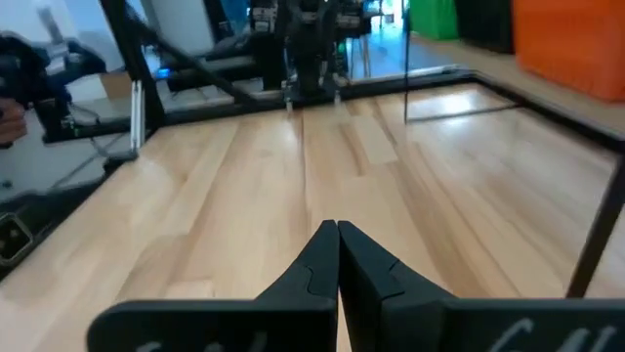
Can you estimate how far the surface at (159, 102) is from the surface at (526, 252)?
Answer: About 0.708 m
farther from camera: the surface at (319, 68) than the surface at (329, 171)? Return a boolean.
Answer: True
Which is closer to where the photo was taken from, the surface at (526, 252) or the surface at (159, 102)?
Answer: The surface at (526, 252)
Camera-to-surface at (48, 92) range?
Answer: About 0.663 m
How far back from the lens is the surface at (85, 126)?
Answer: About 0.727 m
what is distance of the surface at (85, 137) to the camera
Answer: About 0.699 m
